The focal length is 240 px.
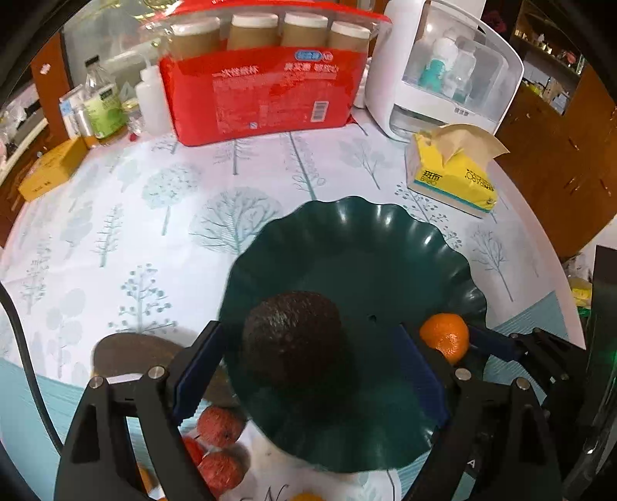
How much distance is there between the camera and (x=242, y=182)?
0.865 feet

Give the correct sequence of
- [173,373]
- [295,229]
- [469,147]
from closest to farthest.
[173,373]
[295,229]
[469,147]

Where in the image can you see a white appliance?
(444, 69)

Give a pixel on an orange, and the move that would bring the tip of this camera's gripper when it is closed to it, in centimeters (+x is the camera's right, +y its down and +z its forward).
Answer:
(445, 337), offset (11.0, 2.6, 2.7)

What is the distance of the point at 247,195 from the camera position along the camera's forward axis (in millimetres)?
253

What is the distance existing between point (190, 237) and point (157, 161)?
17.1cm

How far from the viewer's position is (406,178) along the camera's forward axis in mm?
304

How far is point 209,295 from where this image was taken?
0.19 metres

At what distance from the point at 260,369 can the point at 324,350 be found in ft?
0.13

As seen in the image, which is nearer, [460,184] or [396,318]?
[396,318]

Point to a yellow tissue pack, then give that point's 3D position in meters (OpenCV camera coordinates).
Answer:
[451, 181], at (0.188, -0.104, 0.255)

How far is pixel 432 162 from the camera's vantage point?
25.4 centimetres

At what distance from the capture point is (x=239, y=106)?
25.6 centimetres

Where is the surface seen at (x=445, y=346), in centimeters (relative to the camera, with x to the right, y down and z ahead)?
(10.9, 6.7, 15.6)

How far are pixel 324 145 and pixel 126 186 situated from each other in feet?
0.97

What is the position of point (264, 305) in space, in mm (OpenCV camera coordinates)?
(-25, 26, 138)

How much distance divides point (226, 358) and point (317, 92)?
1.103 feet

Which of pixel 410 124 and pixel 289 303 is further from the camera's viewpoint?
pixel 410 124

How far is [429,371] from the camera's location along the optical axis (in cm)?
7.4

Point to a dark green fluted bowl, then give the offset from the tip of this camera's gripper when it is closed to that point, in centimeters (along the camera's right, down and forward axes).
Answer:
(347, 239), offset (3.9, -5.6, 9.4)

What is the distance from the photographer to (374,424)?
14.5cm
